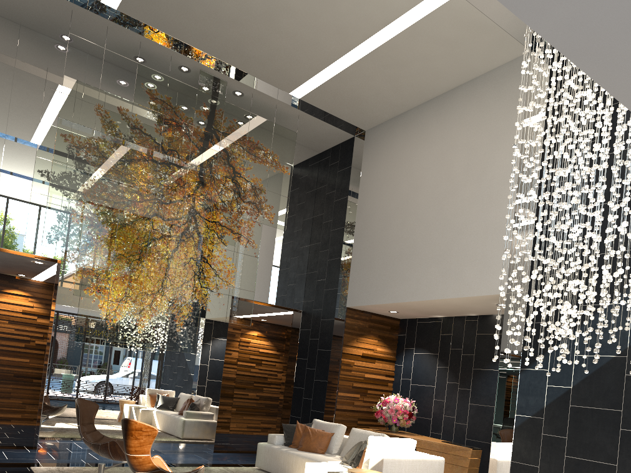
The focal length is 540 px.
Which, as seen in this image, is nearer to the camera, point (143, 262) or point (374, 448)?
point (374, 448)

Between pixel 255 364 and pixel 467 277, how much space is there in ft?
23.0

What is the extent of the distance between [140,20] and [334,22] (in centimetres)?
260

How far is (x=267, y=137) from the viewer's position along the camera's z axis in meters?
9.48

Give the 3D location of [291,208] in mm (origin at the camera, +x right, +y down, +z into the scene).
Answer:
(-463, -499, 10658)

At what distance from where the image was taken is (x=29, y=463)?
6.36 metres

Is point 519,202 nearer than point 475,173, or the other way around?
point 519,202

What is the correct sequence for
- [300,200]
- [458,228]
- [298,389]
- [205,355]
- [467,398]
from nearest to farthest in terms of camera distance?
[458,228] → [467,398] → [205,355] → [298,389] → [300,200]

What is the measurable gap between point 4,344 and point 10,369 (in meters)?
0.49

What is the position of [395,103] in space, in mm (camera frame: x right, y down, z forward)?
(1262, -2022, 9228)

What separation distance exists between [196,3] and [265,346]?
25.6ft

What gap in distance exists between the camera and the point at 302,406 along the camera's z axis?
31.7 feet

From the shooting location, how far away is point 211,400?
9.03 m

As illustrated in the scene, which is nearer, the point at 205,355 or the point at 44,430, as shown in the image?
the point at 44,430

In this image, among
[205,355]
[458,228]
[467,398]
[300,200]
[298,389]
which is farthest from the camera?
[300,200]

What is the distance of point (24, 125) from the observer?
8209mm

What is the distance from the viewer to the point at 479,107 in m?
8.08

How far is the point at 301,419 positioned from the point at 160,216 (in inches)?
172

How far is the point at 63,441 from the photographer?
7.58 m

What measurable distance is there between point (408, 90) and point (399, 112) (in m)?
0.67

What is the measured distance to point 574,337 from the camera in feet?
14.9

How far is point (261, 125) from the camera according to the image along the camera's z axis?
944 cm

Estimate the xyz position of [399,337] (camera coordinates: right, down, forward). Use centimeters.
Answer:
(158, 186, 990)
